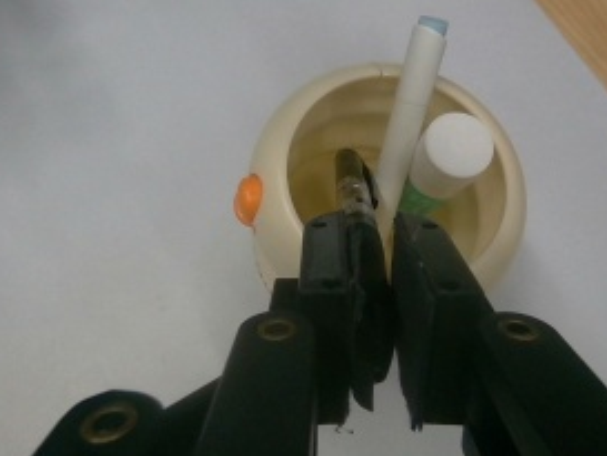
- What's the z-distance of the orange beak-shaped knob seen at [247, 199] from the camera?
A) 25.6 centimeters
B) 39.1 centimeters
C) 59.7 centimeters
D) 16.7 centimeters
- D
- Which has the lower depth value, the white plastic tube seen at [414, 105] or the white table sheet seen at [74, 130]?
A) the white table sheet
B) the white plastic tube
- B
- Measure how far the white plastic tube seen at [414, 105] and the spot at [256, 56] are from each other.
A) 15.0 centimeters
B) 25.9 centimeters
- A
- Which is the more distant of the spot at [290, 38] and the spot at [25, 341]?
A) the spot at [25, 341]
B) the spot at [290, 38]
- B
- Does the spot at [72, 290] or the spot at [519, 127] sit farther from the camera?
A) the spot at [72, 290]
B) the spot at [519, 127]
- B
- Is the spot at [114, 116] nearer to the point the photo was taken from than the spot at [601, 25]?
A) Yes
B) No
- A
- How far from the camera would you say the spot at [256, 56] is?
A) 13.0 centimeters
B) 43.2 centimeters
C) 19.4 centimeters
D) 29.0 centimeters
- D
